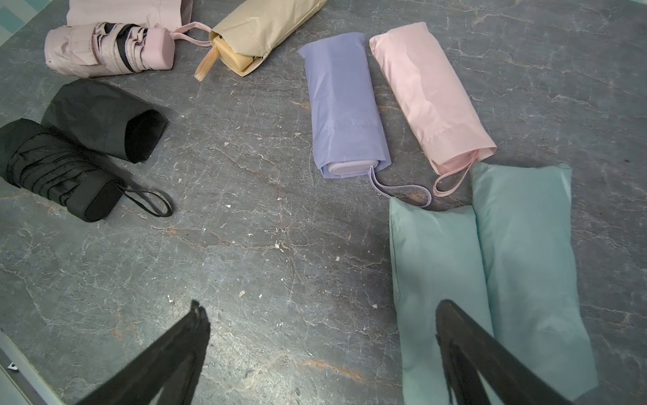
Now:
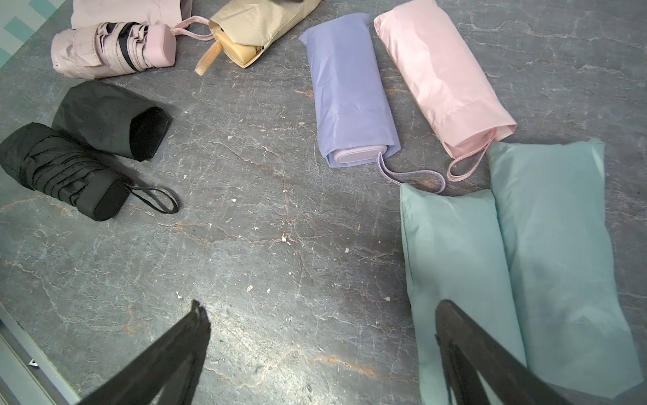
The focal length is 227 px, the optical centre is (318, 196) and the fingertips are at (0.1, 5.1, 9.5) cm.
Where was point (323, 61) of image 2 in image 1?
[320, 76]
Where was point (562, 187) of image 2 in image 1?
[534, 207]
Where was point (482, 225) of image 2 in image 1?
[463, 239]
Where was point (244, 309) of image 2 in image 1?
[236, 314]
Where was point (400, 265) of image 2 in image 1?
[387, 274]
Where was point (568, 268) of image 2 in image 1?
[537, 281]
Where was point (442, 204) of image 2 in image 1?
[428, 218]
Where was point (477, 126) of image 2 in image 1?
[461, 147]
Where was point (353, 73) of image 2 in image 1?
[349, 89]
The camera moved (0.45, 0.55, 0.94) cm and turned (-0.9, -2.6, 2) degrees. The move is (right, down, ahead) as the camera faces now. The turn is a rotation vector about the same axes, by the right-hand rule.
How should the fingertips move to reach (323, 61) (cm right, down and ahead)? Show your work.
Match in image 1: (320, 76)
Lens distortion: small
With the camera's turn undone = (320, 76) rotated by (0.9, 2.6, -2) degrees = (326, 71)
Parallax in y = 71 − 61 = 10 px
Pixels from centre = 71 − 196 = -125 px
Depth = (focal length × move down − pixels from centre × move ahead) ÷ parallax = (227 × 0.55 − (-125) × 0.94) ÷ 10 = (124.85 − (-117.5)) ÷ 10 = 242.35 ÷ 10 = 24.2 cm
Right of the camera ≈ 0.6 cm
Down from the camera ≈ -13.4 cm
Offset = (right, down, depth) − fingertips = (0.6, -13.4, 24.2) − (0.1, 5.1, 9.5) = (0.5, -18.5, 14.7) cm
Between the fingers? no
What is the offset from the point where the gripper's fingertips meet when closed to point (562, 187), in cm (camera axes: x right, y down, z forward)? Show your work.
Match in image 1: (534, 207)
Lens distortion: small
With the camera's turn undone = (534, 207) rotated by (0.9, 2.6, -2) degrees = (555, 196)
Parallax in y = 196 − 187 = 9 px, too small to triangulate
Depth by eye ≈ 17.3 cm
Right of the camera = (x − centre x) × depth ÷ focal length = (562 − 318) × 17.3 ÷ 227 = 18.6 cm
Down from the camera = (y − centre y) × depth ÷ focal length = (187 − 196) × 17.3 ÷ 227 = -0.7 cm
Offset = (right, down, depth) − fingertips = (18.6, -0.7, 17.3) − (0.1, 5.1, 9.5) = (18.5, -5.8, 7.8) cm
Between the fingers? no
